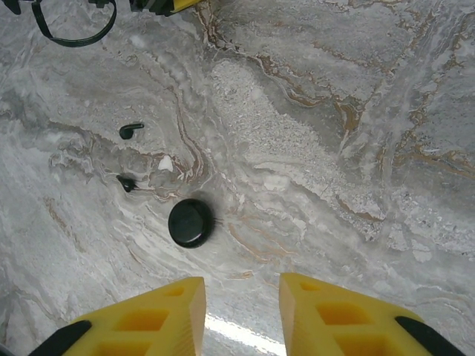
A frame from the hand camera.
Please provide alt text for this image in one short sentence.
Yellow gripper fingers point toward a round black object and small dark items on a gray marbled surface.
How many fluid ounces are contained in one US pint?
16 fluid ounces
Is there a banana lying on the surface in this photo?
No, there is not.
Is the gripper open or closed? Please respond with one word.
Open
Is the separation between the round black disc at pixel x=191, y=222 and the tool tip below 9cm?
No
